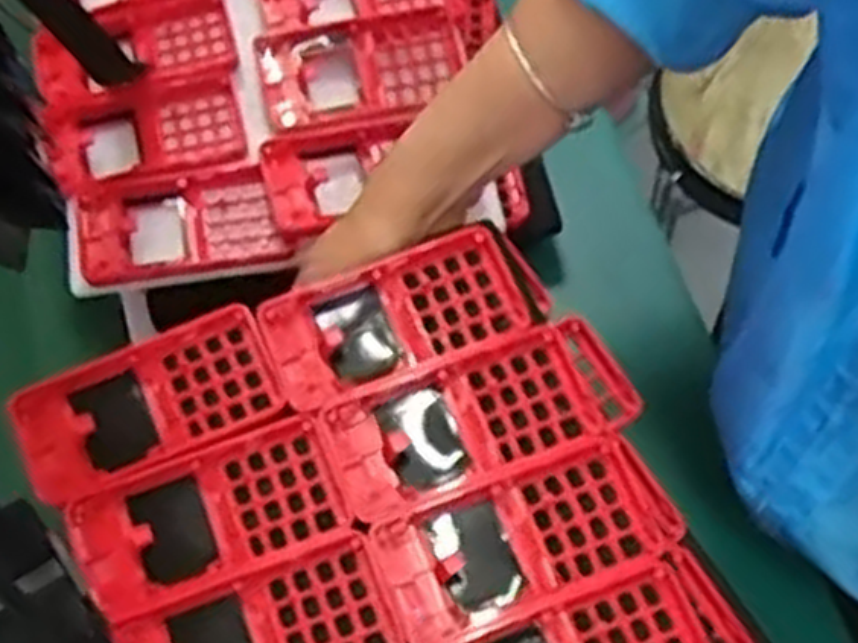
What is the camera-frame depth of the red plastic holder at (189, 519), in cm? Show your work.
Opposite edges: (80, 569), (331, 465)
Real size across the view: about 12.4 cm
Size in the image = sqrt((331 - 80)^2 + (569 - 465)^2) = 272 px
Focal length: about 1210 px
Distance = focal length * real size / size in the image = 1210 * 12.4 / 272 = 55.2 cm
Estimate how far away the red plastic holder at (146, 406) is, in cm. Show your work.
Opposite edges: (20, 457), (269, 354)
Real size across the view: about 12.9 cm
Size in the image = sqrt((269 - 20)^2 + (457 - 354)^2) = 269 px
Distance = focal length * real size / size in the image = 1210 * 12.9 / 269 = 58.0 cm
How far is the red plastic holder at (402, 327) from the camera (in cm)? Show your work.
Opposite edges: (273, 365), (530, 268)
Real size across the view: about 13.5 cm
Size in the image = sqrt((530 - 273)^2 + (365 - 268)^2) = 275 px
Distance = focal length * real size / size in the image = 1210 * 13.5 / 275 = 59.4 cm
